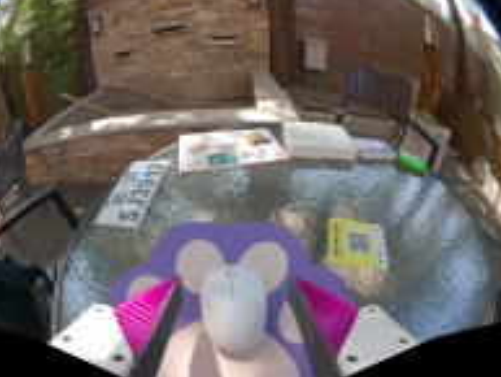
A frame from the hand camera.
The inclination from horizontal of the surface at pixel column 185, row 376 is 1 degree.
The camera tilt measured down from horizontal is 39 degrees.
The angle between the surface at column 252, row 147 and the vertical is 89 degrees.
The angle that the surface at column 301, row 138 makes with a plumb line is 88 degrees.
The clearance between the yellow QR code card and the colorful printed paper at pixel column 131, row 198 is 260mm.
